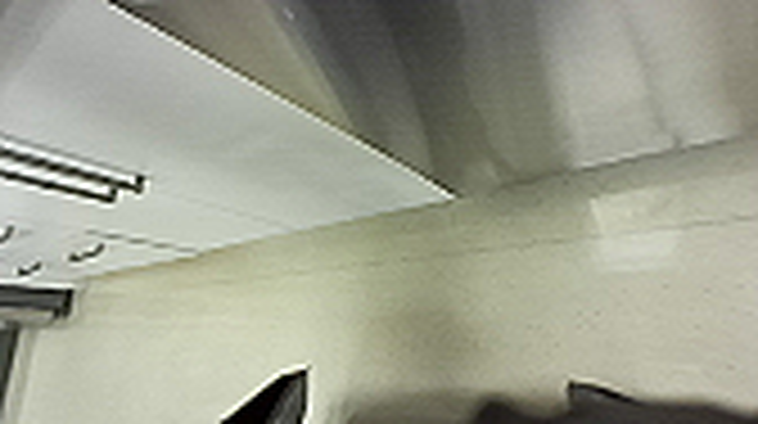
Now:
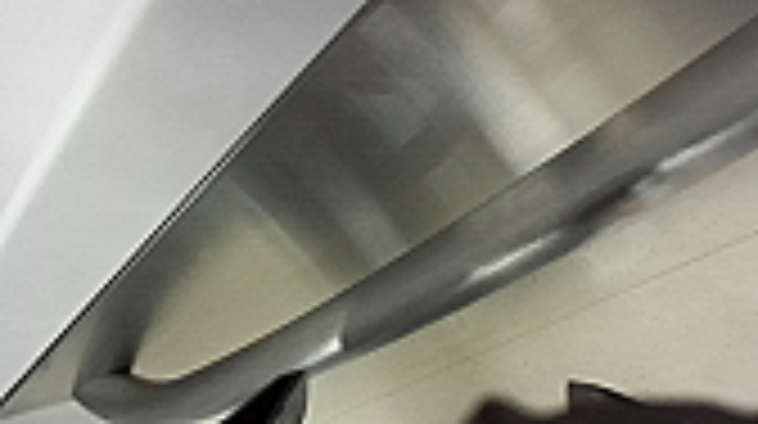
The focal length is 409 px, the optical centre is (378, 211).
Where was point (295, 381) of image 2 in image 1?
on the gripper
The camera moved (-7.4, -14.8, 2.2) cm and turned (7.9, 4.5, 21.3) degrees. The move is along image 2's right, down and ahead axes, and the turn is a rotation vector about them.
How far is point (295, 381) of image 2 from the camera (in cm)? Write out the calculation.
Match in image 1: it moves with the camera, so can't triangulate
Depth ≈ 11.4 cm
